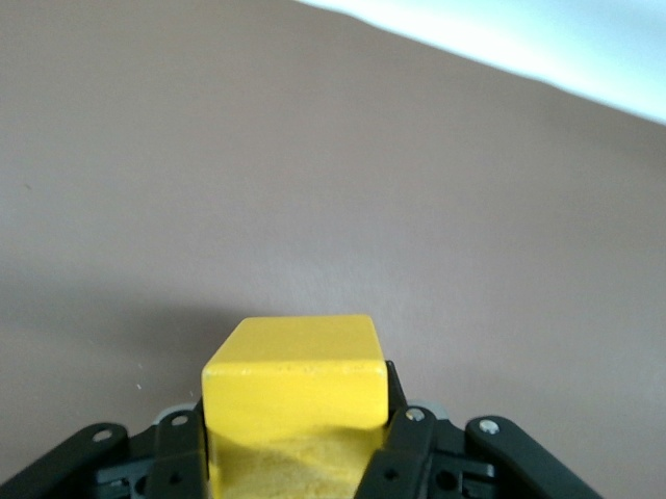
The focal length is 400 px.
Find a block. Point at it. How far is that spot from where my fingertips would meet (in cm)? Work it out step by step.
Where the fingertips would meet: pixel (309, 397), depth ≈ 16.4 cm
Block: pixel (295, 387), depth ≈ 11.3 cm
Forward = object depth - fingertip depth = 11.3 - 16.4 = -5.1 cm
Right of the fingertips ≈ -0.1 cm
Down from the fingertips ≈ -2.2 cm
Distance = √(forward² + right² + down²) = √((-5.1)² + (-0.1)² + (-2.2)²) = 5.6 cm
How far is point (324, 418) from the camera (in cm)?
11.3
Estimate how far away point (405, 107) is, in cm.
36.3
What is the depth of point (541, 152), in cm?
37.7
